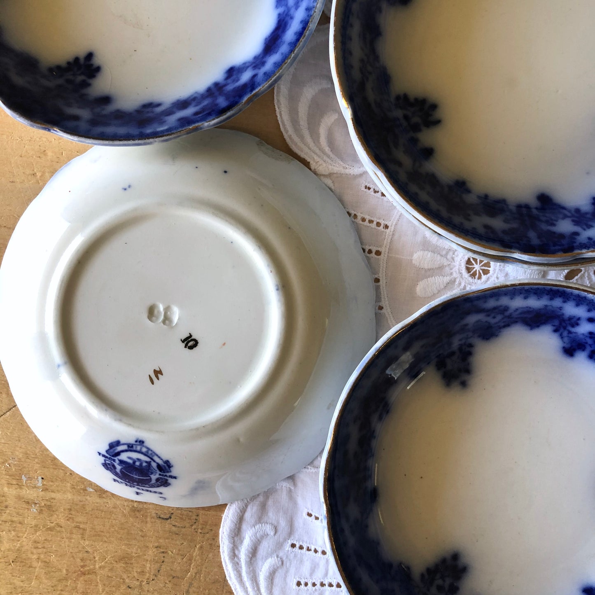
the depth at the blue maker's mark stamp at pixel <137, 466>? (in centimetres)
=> 27.6 centimetres.
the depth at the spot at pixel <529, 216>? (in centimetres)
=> 26.5 centimetres.
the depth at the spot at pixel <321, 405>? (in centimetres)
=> 27.7 centimetres.
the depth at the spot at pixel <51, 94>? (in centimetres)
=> 27.6 centimetres.
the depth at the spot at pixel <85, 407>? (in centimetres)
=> 27.4 centimetres.
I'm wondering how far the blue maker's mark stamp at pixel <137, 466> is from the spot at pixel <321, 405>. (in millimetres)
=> About 66 millimetres apart.
